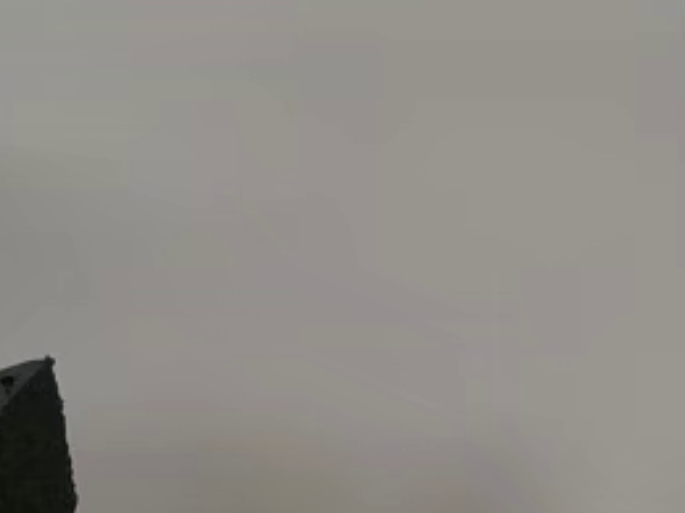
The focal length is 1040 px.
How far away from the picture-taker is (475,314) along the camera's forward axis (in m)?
0.373

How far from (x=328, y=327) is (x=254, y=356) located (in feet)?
0.093

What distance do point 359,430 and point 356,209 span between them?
10.9 cm

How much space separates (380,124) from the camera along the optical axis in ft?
1.502

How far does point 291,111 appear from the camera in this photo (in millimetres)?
470

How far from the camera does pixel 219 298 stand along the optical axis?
1.286ft

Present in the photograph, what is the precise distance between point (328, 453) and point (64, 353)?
0.107 meters

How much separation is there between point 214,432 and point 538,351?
0.375ft

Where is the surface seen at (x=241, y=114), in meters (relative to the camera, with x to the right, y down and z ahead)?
(-0.043, -0.060, 0.471)

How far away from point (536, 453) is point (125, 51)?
293 millimetres

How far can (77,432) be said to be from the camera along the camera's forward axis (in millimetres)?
353

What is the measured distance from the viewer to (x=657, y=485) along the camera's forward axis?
31.4 centimetres

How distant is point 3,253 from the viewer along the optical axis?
1.382 feet

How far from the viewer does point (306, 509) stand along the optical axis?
0.322m

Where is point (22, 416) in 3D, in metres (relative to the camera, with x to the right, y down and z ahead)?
(-0.034, 0.018, 0.115)

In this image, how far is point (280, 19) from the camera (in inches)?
20.61

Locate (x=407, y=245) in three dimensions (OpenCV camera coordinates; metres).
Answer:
(0.026, -0.003, 0.402)
